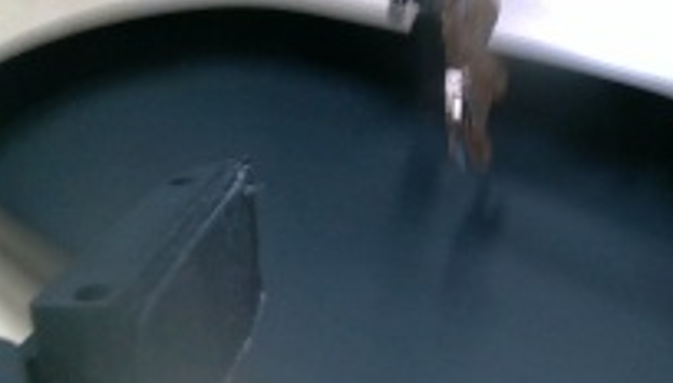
how far apart the surface at (140, 97) and the surface at (509, 341)
Measure in cm.

Around 20.9 cm, point to point.

Okay, the surface at (608, 137) versus the surface at (648, 249): which one's closer to the camera?

It's the surface at (648, 249).

Determine the distance from the surface at (618, 315) to the surface at (648, 249). Measure in cm.

I'd say 2.8 cm.

depth from camera for the surface at (463, 97)
Measure in cm.

About 21.2 cm.

Taking depth into account, what's the distance between the surface at (463, 97) and the surface at (113, 44) (cm)?

Roughly 18.3 cm.

Is the surface at (140, 97) nearer than 50 cm to the camera or not? True or false?

True

Estimate how far from the lens the surface at (618, 315) is. Measure in cm.

The depth is 17.4 cm.

In this picture, how far from the camera is the surface at (509, 341) (cm)?

I'd say 17.4 cm.

